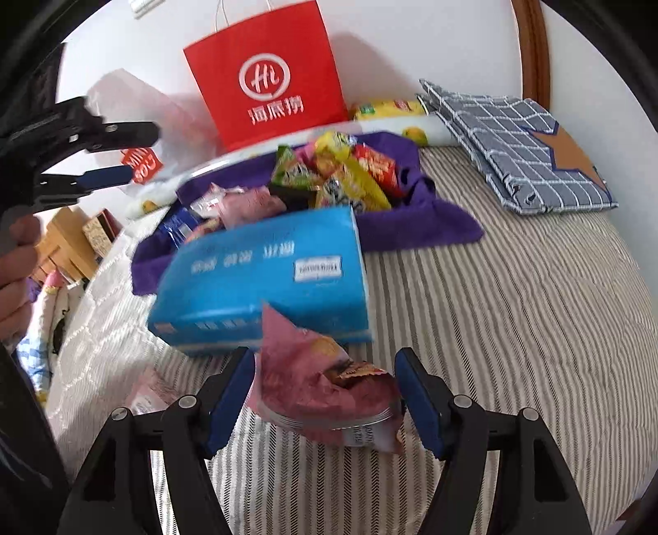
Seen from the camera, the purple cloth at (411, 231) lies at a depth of 7.8 inches.
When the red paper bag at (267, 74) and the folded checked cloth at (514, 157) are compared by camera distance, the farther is the red paper bag.
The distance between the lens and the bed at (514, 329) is 5.7 inches.
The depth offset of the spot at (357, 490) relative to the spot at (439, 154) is -8.1 inches.
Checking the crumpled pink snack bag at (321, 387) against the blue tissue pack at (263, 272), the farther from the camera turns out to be the blue tissue pack.
